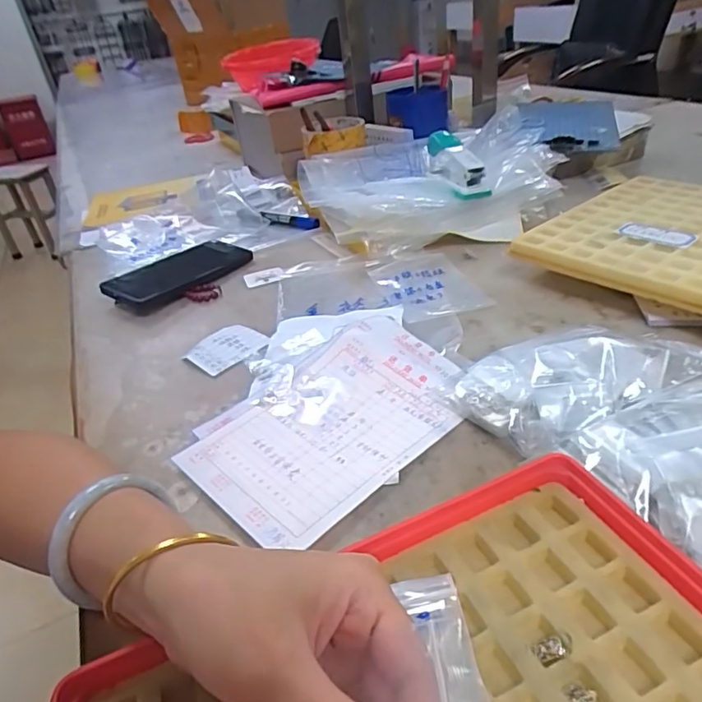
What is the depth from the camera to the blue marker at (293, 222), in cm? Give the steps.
Opposite edges: (261, 216), (319, 221)
True size across the line of sight ≈ 8.1 cm
Apparent size = √((319 - 261)² + (221 - 216)²) = 58 px
Focal length ≈ 540 px
Depth = focal length × true size / apparent size = 540 × 8.1 / 58 = 75.4 cm
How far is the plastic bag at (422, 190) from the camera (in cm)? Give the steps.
Opposite edges: (319, 217), (552, 155)
True size across the line of sight ≈ 30.2 cm
Apparent size = √((552 - 319)² + (217 - 155)²) = 241 px
Depth = focal length × true size / apparent size = 540 × 30.2 / 241 = 67.7 cm
